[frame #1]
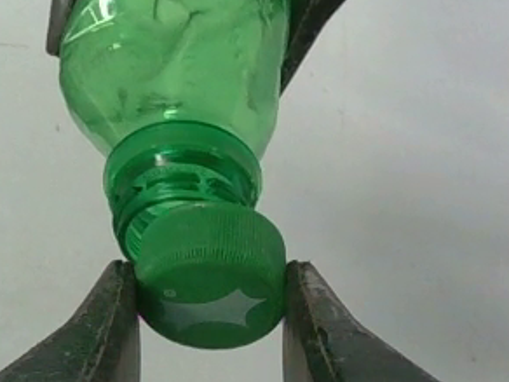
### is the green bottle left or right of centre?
Left.

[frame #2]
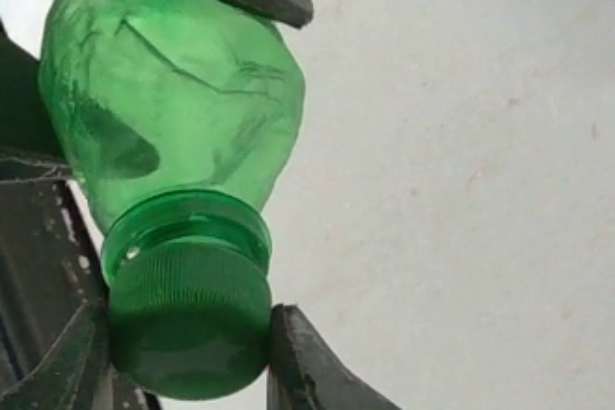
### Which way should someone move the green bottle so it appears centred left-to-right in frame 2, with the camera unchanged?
Right.

